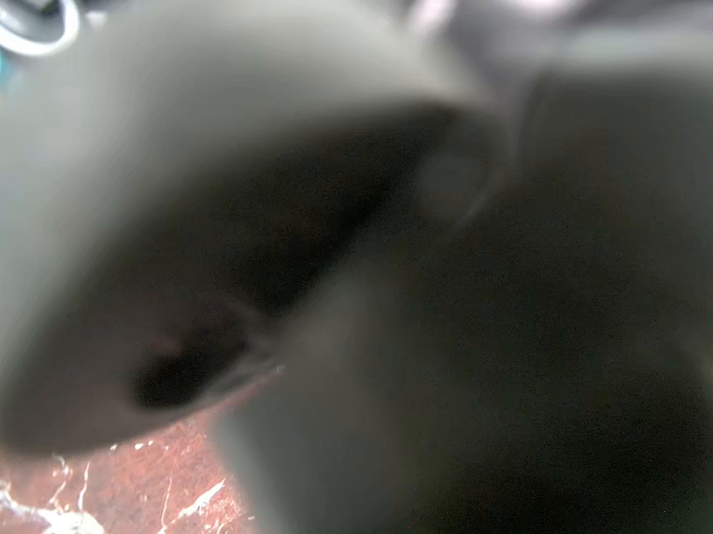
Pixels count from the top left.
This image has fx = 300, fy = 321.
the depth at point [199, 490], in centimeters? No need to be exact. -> 19
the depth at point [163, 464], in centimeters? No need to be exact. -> 20
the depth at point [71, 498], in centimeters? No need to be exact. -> 18
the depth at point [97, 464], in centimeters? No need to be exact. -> 20
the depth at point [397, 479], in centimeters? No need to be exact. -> 6
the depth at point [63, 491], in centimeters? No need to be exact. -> 19
